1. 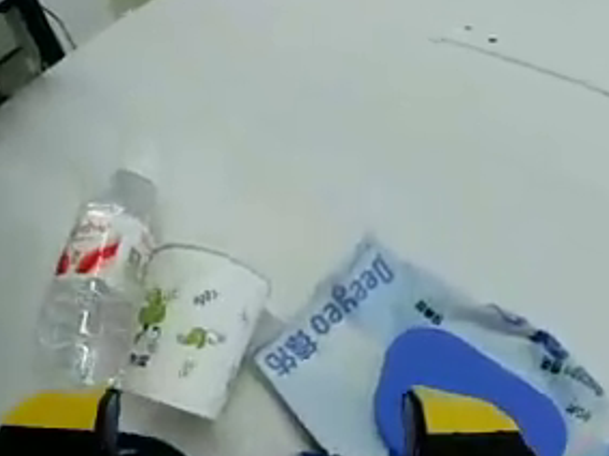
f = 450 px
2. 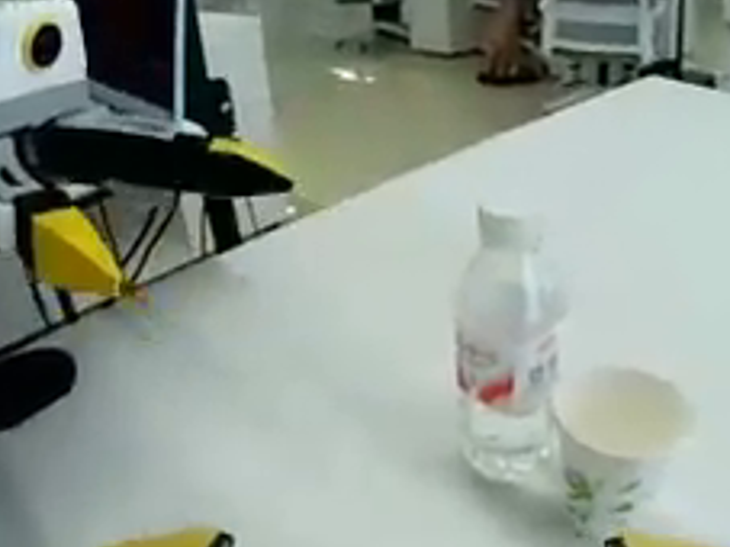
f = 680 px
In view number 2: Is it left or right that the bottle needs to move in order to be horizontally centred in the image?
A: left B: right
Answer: A
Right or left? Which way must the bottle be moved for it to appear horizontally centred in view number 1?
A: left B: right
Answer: B
